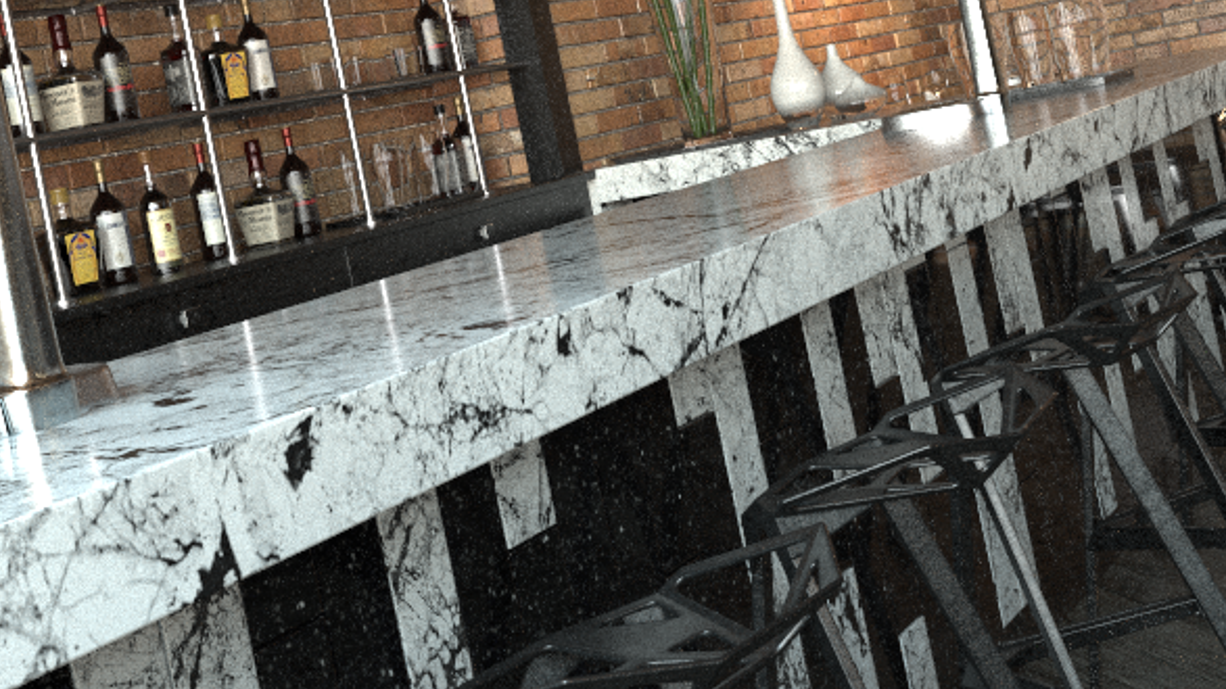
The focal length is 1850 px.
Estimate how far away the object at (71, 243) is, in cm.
420.5
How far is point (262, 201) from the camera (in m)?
4.690
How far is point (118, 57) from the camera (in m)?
4.381
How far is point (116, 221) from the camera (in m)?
4.296
